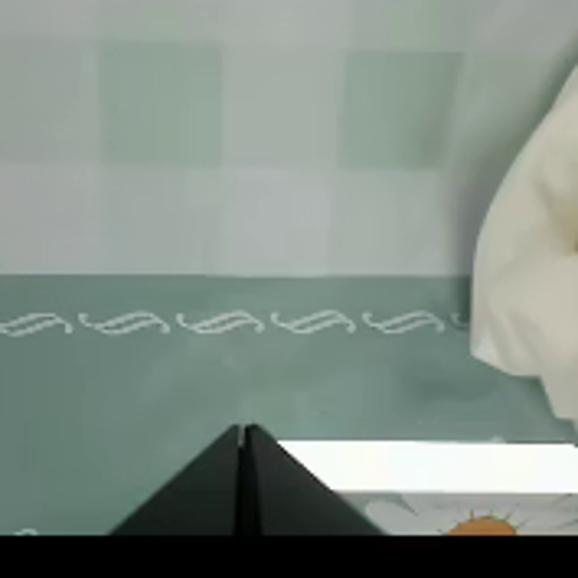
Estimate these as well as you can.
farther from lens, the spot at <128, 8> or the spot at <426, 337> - The spot at <426, 337>
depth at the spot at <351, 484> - 33.1 cm
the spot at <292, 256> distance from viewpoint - 28.8 cm
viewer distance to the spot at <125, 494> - 31.9 cm
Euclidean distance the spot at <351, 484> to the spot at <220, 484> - 19.1 cm
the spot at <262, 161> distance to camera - 27.0 cm
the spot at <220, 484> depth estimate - 15.1 cm
